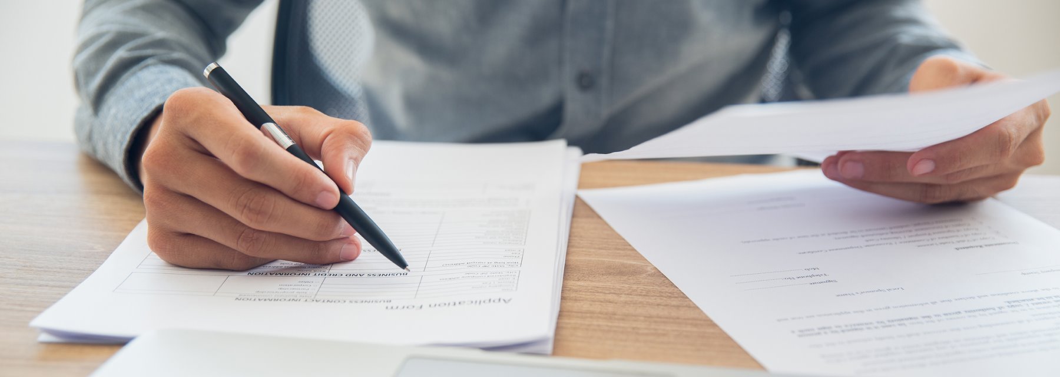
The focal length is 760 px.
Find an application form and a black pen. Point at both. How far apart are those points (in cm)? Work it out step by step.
Application form: at (367, 298), depth ≈ 38.4 cm
Black pen: at (300, 154), depth ≈ 41.0 cm
Offset across the image ≈ 8.5 cm
Depth offset = 41.0 - 38.4 = 2.6 cm
Total distance = √(offset across the image² + depth offset²) = √(8.5² + 2.6²) = 8.9 cm
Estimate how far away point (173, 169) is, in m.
0.407
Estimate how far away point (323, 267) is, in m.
0.421
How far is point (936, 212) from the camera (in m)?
0.519
